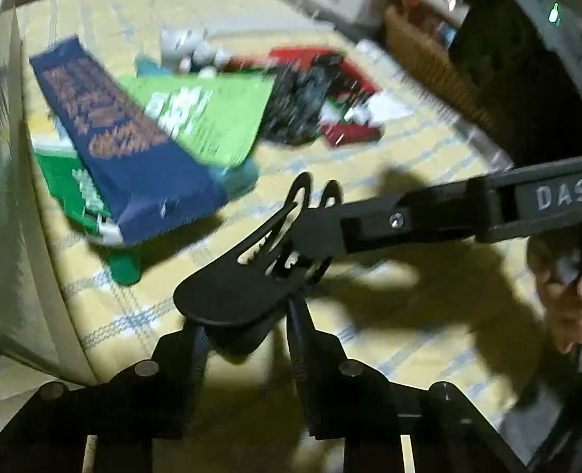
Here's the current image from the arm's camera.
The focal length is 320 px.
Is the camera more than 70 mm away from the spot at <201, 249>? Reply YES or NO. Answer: YES
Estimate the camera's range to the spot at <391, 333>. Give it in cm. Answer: 17.2 cm
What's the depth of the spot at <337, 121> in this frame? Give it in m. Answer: 0.256 m
